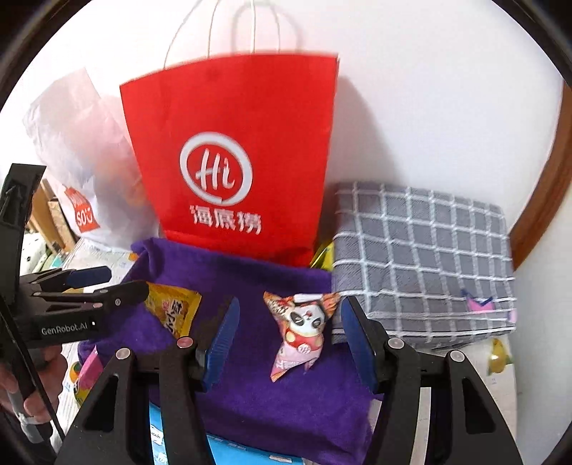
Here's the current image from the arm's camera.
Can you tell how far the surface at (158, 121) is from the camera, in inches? The camera is 6.6 in from the surface at (158, 121).
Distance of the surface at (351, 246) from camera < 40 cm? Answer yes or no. yes
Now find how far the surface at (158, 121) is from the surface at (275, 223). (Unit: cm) I get 17.2 cm.
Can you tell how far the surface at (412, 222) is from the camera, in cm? Approximately 28.8 cm.
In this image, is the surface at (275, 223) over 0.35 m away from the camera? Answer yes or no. no
